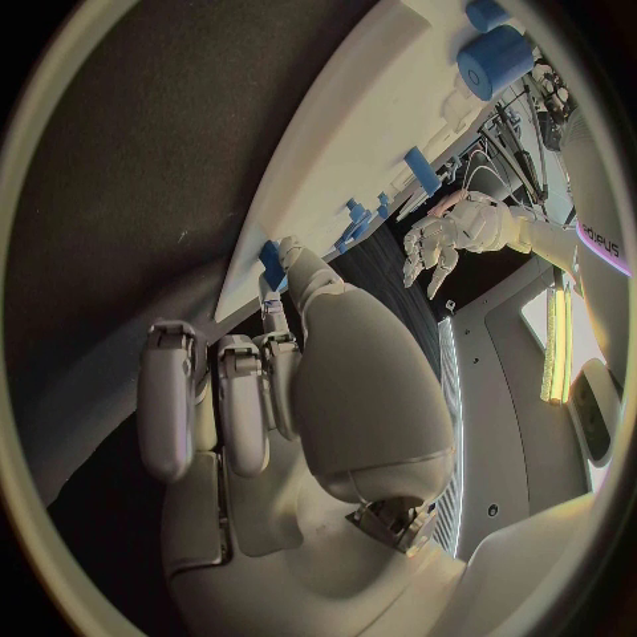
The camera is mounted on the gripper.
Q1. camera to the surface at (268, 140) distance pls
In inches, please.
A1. 2.4 in

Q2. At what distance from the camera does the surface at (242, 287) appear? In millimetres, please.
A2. 157 mm

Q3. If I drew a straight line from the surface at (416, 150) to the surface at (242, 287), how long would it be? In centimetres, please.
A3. 18.3 cm

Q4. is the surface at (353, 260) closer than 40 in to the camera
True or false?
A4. false

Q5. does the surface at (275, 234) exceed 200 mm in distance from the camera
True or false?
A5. false

